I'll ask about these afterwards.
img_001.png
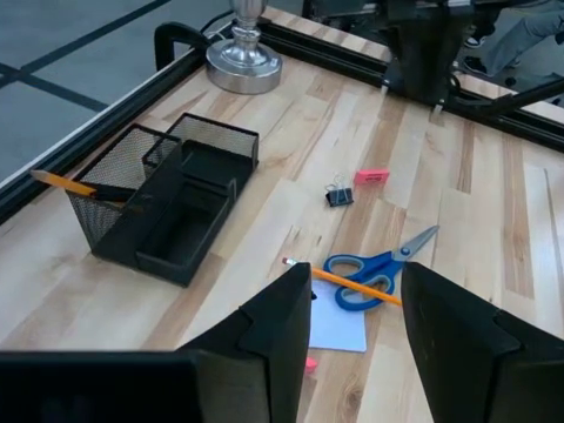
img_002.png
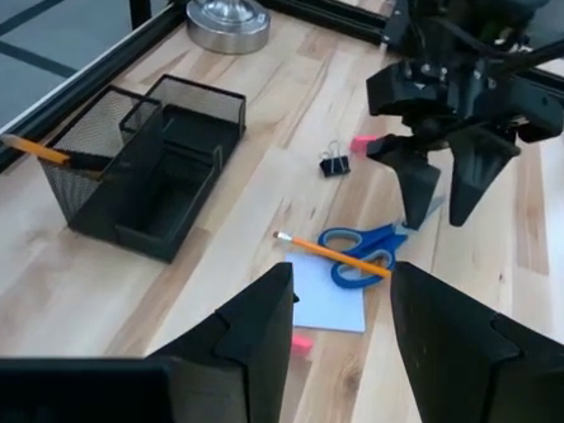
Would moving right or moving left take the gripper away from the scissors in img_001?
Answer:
left
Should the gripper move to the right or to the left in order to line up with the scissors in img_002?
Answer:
right
